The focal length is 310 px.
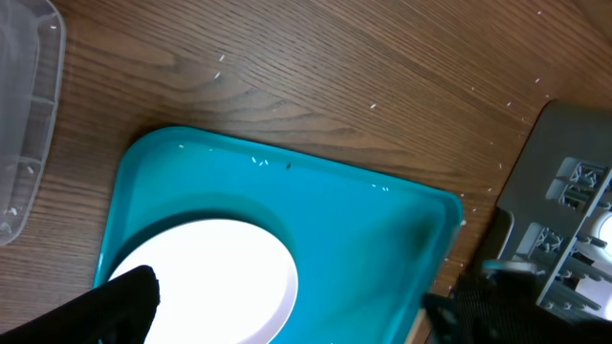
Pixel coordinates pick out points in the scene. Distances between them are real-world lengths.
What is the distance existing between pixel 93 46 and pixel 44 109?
58 millimetres

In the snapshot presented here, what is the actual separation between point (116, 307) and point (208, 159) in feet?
0.698

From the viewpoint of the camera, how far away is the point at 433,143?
37.8 centimetres

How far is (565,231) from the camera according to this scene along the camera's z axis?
38.2cm

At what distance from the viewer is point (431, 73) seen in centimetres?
34.4

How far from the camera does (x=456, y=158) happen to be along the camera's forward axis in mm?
400

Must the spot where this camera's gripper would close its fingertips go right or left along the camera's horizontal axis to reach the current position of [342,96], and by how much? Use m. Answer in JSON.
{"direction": "right", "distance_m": 0.036}

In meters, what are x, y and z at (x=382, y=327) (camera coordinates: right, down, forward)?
(0.110, 0.225, 0.449)

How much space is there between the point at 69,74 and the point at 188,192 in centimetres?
12.5

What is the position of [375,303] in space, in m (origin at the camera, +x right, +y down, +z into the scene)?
(0.093, 0.180, 0.426)

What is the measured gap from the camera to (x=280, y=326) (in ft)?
1.129

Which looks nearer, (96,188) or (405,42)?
(96,188)

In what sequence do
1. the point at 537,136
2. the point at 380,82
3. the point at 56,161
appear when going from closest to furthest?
1. the point at 56,161
2. the point at 380,82
3. the point at 537,136

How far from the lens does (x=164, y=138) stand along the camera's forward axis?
25.5cm

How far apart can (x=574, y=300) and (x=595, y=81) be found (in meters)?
0.317

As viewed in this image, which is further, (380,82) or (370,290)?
(370,290)

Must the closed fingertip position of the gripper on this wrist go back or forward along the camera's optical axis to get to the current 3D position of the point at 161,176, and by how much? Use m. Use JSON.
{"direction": "forward", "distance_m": 0.171}

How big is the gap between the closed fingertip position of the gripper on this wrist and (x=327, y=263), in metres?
0.285

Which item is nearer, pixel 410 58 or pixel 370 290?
pixel 410 58

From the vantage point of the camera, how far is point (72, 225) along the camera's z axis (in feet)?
0.837

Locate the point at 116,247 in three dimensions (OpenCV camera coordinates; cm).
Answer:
(-16.5, 6.4, 26.6)

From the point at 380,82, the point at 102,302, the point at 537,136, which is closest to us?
the point at 102,302

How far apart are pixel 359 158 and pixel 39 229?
29.5cm

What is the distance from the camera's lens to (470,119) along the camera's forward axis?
0.388 meters

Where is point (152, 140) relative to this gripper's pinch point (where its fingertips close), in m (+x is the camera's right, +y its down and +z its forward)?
(-0.125, -0.060, 0.156)

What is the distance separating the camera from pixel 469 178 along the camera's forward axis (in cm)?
42.2

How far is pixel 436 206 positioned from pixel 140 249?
1.144 feet
